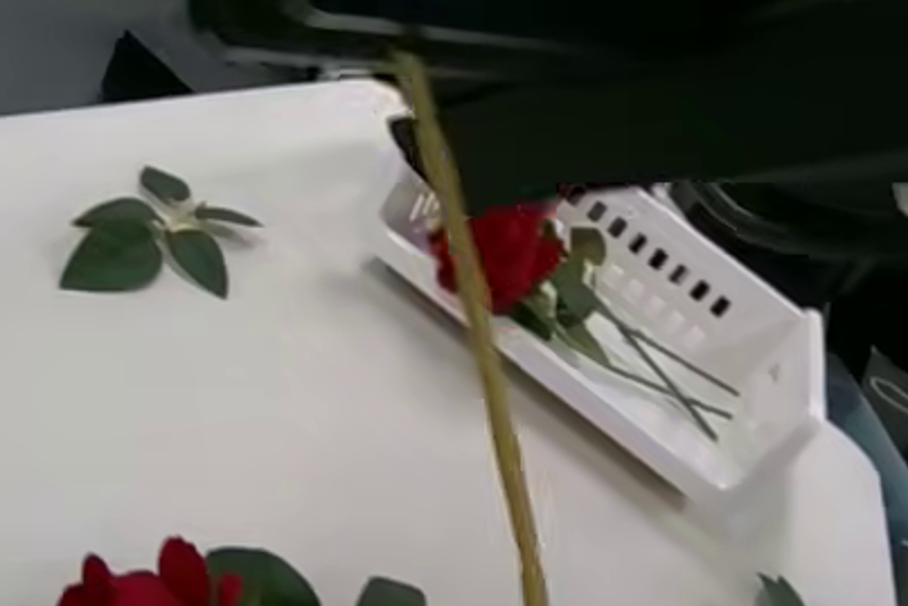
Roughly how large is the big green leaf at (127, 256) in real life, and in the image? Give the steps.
True size ~ 5.2 cm
Endpoints: (73, 256), (161, 256)
Apparent size = 161 - 73 = 88 px
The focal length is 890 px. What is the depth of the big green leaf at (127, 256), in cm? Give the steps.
Depth = focal length * true size / apparent size = 890 * 5.2 / 88 = 52.6 cm
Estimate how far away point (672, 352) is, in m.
0.87
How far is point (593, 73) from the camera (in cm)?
12.1
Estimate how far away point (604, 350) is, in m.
0.79
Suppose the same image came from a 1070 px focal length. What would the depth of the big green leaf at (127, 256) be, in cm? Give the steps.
Depth = focal length * true size / apparent size = 1070 * 5.2 / 88 = 63.2 cm
